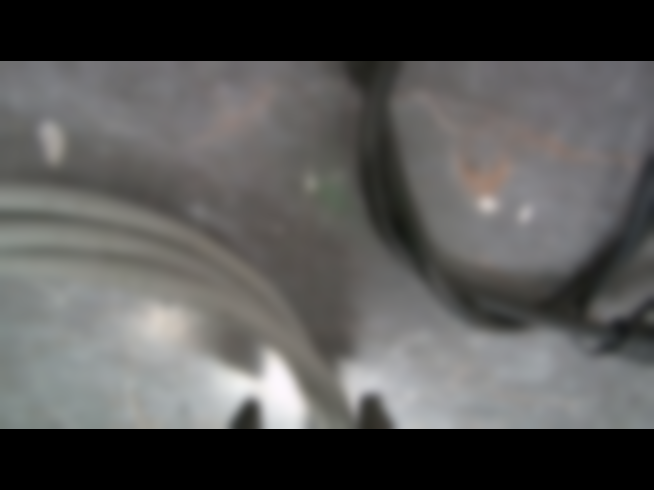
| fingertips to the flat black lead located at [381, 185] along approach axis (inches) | 0.6 |
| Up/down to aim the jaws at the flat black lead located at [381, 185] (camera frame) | up |
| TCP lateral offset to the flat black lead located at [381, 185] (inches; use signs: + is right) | 0.8 |
